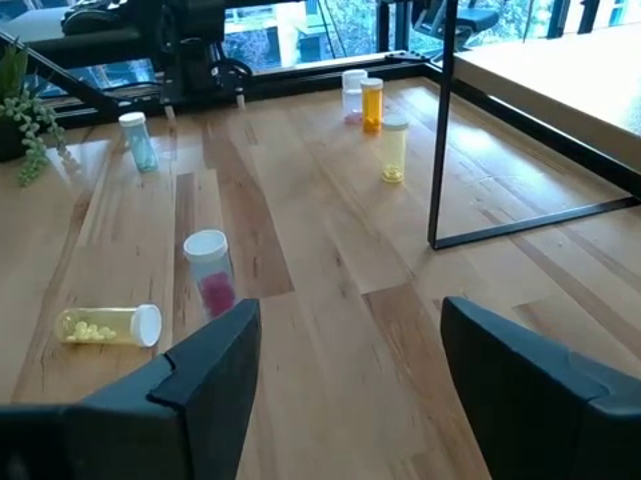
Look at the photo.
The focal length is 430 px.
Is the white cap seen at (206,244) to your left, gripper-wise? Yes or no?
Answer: Yes
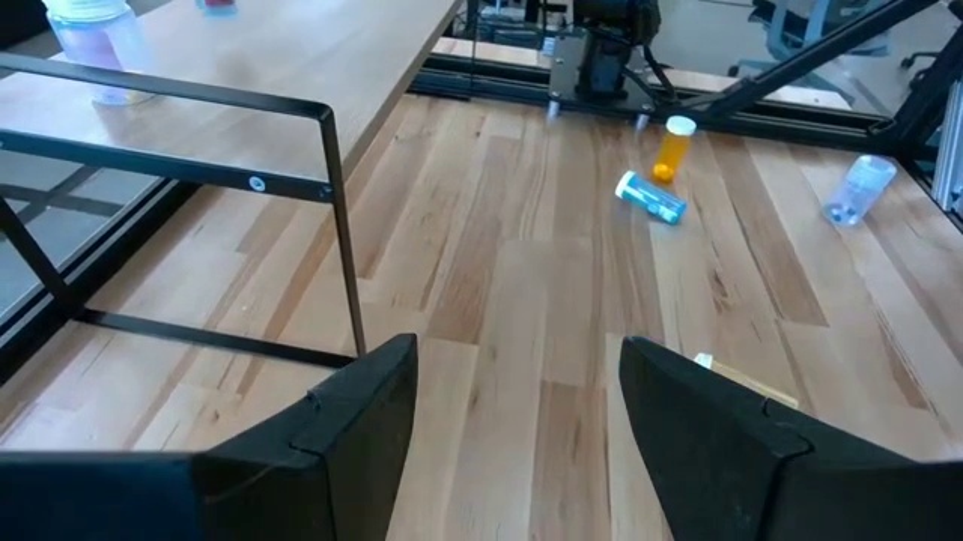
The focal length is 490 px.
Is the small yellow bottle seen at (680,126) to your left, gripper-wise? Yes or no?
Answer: No
